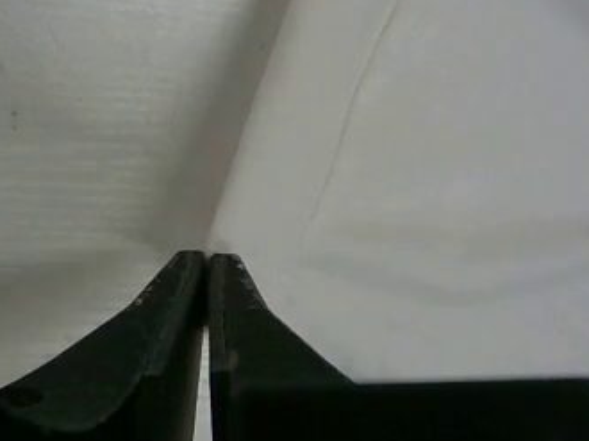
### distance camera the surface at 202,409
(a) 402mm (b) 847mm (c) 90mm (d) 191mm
d

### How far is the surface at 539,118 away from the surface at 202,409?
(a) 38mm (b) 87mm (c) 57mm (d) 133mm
d

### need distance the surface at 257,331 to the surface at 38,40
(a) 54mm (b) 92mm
b

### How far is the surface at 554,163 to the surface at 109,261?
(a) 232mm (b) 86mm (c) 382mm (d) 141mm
d

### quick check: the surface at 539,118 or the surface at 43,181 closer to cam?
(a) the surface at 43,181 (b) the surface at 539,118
a

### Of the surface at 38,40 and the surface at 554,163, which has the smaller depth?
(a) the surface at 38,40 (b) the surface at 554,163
a

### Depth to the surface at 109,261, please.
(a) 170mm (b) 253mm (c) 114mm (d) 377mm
a

